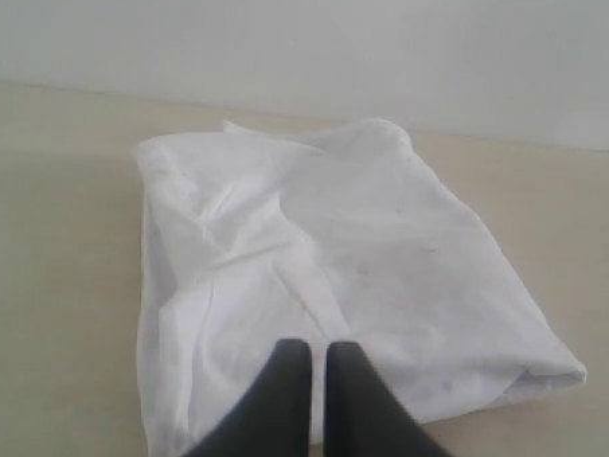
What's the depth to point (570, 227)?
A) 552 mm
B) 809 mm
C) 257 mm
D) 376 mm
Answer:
A
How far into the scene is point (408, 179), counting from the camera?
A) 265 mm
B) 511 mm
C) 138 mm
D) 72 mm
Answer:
B
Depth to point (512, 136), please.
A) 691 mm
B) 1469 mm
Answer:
A
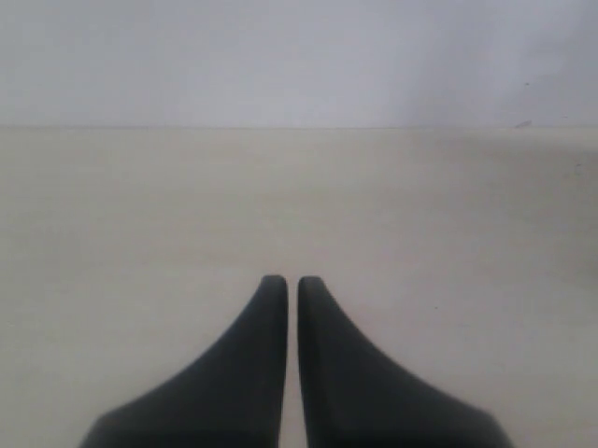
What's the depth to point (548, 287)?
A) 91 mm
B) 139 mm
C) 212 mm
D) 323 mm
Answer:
D
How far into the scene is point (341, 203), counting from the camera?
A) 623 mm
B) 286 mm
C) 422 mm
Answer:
C
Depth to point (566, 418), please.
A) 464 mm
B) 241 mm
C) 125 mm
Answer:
B
